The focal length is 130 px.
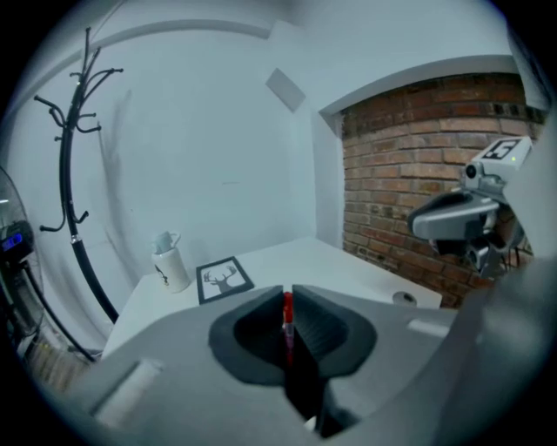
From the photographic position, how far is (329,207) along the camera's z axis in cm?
66.8

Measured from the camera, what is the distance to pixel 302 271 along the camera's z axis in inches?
15.91

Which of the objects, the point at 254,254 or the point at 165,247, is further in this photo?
the point at 254,254

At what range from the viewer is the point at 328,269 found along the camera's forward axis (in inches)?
15.65

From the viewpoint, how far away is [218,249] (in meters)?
0.588

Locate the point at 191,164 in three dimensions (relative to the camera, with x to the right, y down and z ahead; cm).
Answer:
(-37.8, -24.5, 46.8)

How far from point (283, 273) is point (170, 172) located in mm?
596

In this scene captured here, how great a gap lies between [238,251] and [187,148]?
0.528 meters

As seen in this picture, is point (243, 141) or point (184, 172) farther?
point (243, 141)

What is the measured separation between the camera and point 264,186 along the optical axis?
2.088 ft

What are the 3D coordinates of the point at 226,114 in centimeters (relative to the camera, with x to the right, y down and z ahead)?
(-25.1, -49.5, 47.9)

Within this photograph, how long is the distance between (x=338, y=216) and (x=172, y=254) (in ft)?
2.489

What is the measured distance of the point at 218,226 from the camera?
1.880 ft

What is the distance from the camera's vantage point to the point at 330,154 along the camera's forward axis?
60.8 cm

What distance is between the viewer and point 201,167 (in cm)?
48.9

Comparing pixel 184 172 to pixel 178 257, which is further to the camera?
pixel 184 172

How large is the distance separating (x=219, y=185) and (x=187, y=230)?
245 mm
